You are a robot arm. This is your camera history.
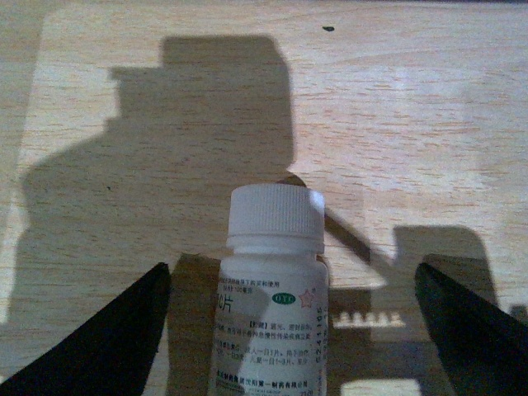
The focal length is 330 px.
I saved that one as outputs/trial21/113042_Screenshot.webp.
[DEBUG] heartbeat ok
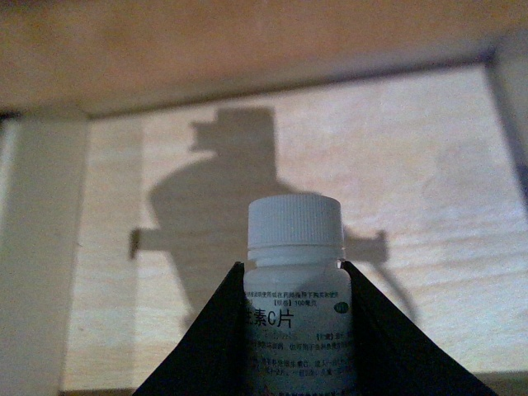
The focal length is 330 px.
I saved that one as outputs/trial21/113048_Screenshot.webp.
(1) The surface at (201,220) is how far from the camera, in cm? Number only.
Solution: 23.2
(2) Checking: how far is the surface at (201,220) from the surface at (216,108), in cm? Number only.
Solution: 8.9
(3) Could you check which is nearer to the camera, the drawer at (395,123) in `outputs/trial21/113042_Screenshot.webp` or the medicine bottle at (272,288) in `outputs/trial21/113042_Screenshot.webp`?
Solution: medicine bottle
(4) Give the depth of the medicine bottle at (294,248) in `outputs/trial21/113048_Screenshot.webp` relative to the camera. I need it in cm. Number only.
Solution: 8.1
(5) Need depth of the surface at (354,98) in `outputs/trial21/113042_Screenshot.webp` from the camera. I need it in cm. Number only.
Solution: 11.3
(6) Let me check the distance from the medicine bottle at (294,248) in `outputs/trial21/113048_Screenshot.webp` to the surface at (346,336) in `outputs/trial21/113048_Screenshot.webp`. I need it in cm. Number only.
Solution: 2.4
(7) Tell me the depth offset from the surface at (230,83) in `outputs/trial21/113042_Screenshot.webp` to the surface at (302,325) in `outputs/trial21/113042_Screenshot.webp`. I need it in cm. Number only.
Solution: -3.9
